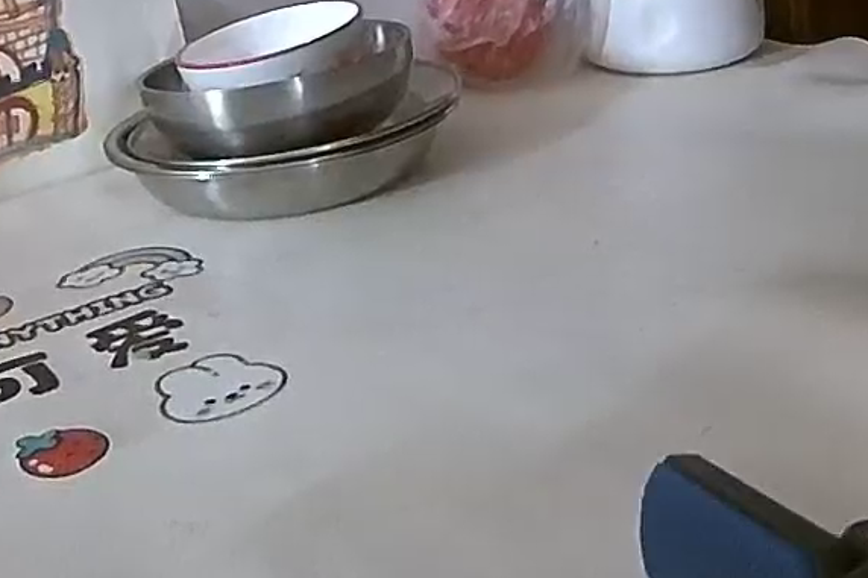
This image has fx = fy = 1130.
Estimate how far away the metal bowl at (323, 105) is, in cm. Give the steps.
Physical size: about 11.6 cm
Edge pixels: (151, 121), (410, 71)
Size in pixels = sqrt((410 - 151)^2 + (121 - 71)^2) = 264 px
Distance from the camera = focal length * physical size / size in pixels = 1130 * 11.6 / 264 = 49.7 cm
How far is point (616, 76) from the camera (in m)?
0.611
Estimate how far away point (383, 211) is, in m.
0.474
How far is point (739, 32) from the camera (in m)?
0.588
